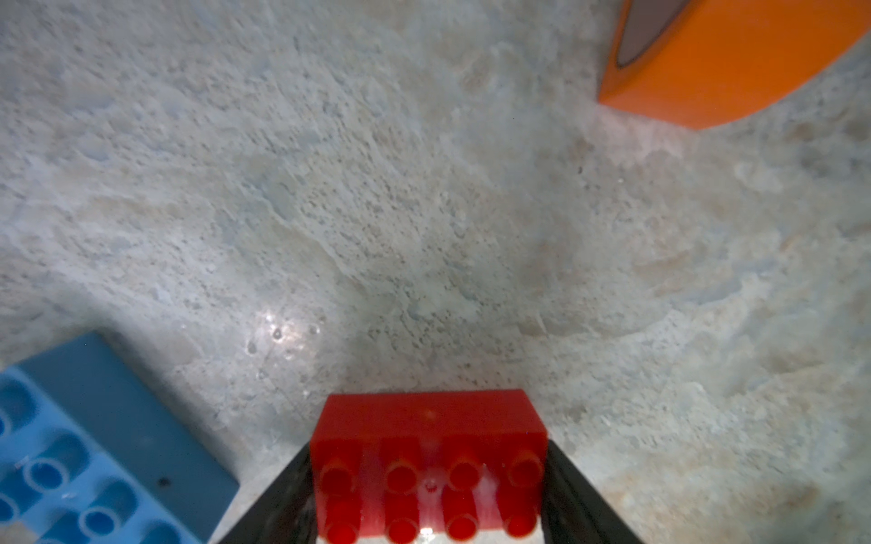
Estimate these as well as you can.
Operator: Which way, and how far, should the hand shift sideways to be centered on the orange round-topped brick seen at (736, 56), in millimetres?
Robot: It's 61 mm to the right.
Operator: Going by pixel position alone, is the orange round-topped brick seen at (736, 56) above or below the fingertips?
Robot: The orange round-topped brick seen at (736, 56) appears above the fingertips in the photo.
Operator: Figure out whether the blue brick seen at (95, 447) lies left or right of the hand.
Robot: Going by the photo, left.
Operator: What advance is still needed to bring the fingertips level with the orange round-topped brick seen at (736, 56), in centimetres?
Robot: Still 1.1 cm.
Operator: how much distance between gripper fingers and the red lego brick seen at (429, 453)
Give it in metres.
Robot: It measures 0.017 m.
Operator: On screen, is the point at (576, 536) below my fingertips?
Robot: Yes.
